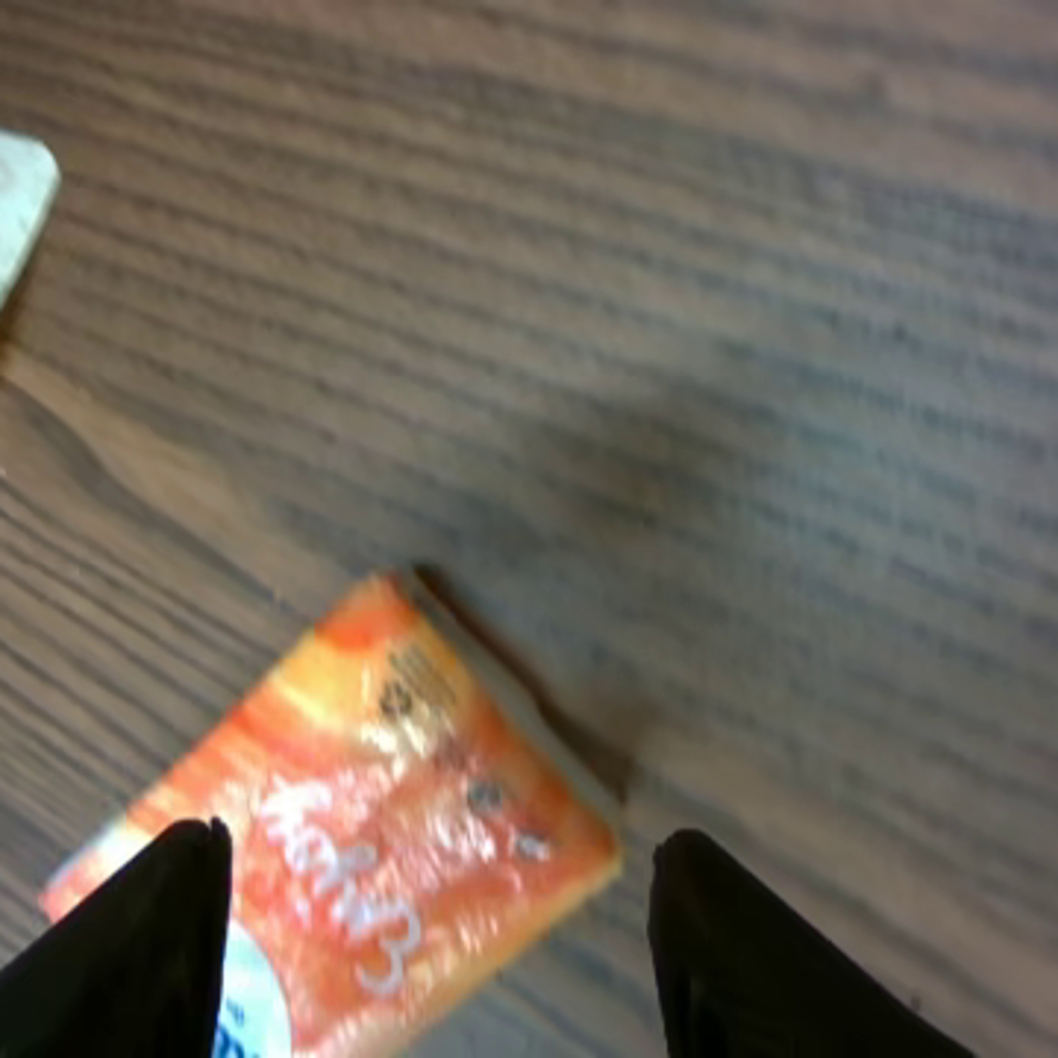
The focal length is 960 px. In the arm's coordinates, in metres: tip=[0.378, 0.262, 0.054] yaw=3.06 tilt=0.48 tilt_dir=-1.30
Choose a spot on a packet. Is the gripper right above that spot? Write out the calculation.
Packet: at (412, 809)
Going straight down, the gripper lands at: (486, 798)
Offset right in the picture ≈ -0.010 m
Offset up in the picture ≈ -0.002 m
Picture right, in the arm's axes = (cos(yaw), sin(yaw)) = (cos(3.06), sin(3.06)) = (-0.997, 0.082)
Picture up, in the arm's axes = (-sin(yaw), cos(yaw)) = (-0.082, -0.997)
Move = offset right × picture right + offset up × picture up = -0.010 × (-0.997, 0.082) + (-0.002) × (-0.082, -0.997) = (0.010, 0.001) m
New position = tip + move = (0.378, 0.262) + (0.010, 0.001) = (0.388, 0.263) m
Distance to move = √(0.010² + 0.001²) = 0.010 m
Lined up (within 0.02 m)? 0.010 < 0.02, so yes
